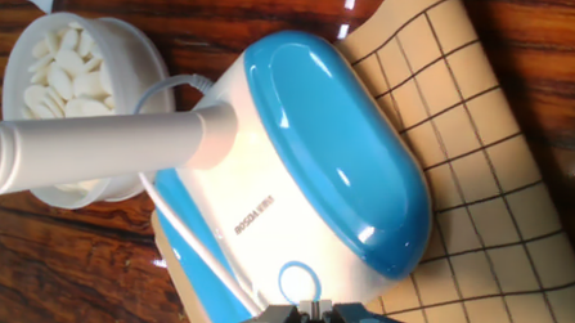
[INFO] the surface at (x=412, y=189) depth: 28.3cm
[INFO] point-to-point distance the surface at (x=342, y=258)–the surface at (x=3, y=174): 15.9cm
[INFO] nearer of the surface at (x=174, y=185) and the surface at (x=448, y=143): The surface at (x=448, y=143)
